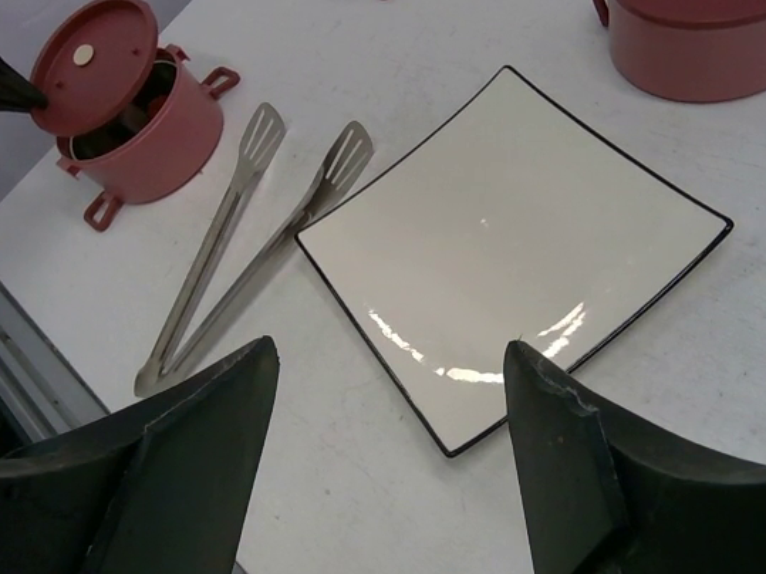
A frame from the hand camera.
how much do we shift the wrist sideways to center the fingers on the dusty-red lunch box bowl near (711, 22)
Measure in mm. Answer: Around 186 mm to the right.
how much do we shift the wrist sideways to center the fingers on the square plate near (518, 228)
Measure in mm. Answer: Around 76 mm to the right.
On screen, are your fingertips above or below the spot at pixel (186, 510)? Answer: The fingertips appear above the spot at pixel (186, 510) in the frame.
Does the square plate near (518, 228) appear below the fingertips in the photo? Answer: No.
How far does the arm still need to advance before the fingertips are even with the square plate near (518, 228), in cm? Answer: About 19.1 cm, forward only.
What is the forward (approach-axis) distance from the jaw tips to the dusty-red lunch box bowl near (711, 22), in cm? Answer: Still 25.8 cm.
